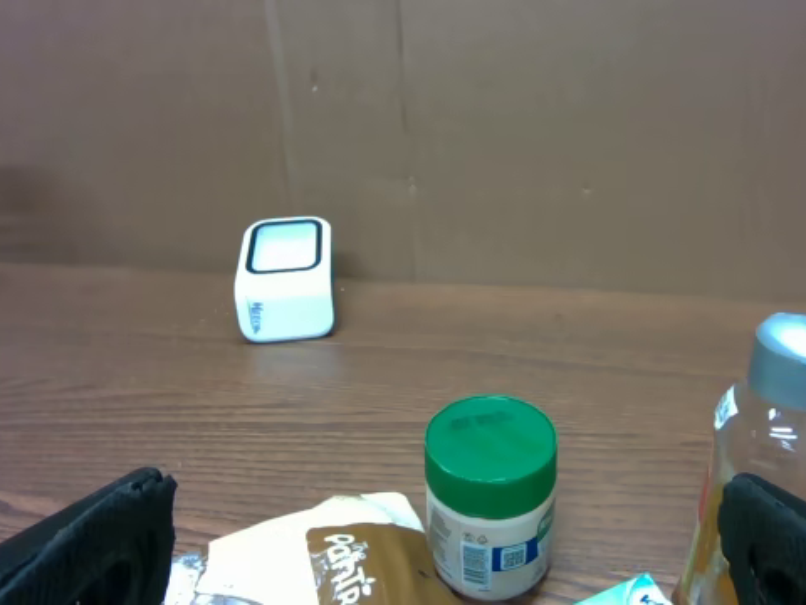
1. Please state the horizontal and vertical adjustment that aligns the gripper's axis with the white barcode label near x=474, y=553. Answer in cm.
0.6 to the right, 14.0 down
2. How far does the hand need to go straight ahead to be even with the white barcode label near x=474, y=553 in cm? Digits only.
10.8
